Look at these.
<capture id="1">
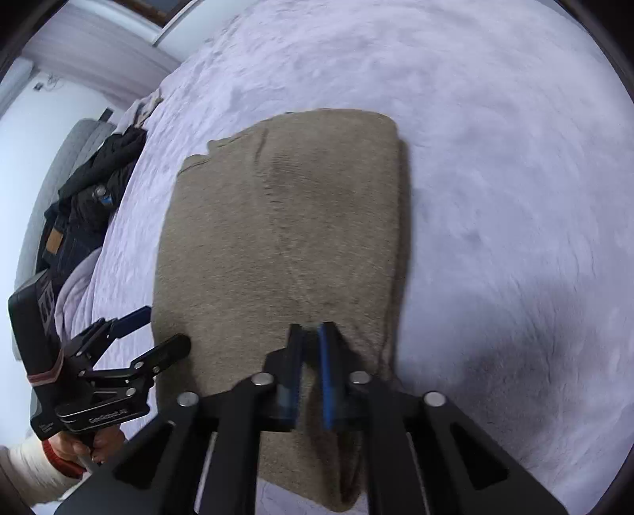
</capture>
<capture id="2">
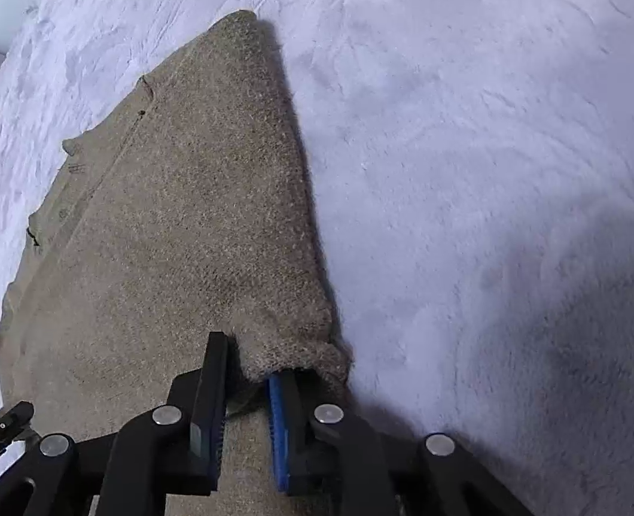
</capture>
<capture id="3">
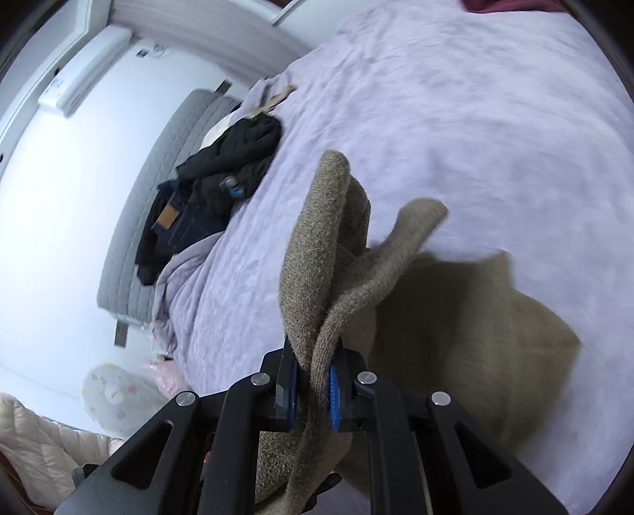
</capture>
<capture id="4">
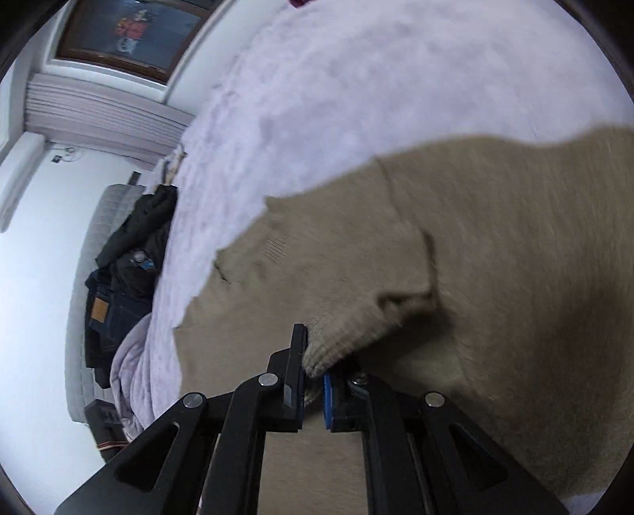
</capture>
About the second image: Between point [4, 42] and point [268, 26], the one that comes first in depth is point [268, 26].
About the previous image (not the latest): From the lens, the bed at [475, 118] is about 22 cm away.
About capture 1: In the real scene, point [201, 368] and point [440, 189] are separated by 21 cm, point to point.
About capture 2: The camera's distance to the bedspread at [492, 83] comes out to 9 cm.
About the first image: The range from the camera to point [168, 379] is 18 cm.
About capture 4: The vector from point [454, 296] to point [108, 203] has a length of 193 cm.
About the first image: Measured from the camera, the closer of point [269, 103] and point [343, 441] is point [343, 441].
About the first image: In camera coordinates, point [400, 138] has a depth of 14 cm.
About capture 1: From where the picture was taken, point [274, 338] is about 14 cm away.
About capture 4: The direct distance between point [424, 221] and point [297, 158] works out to 14 cm.
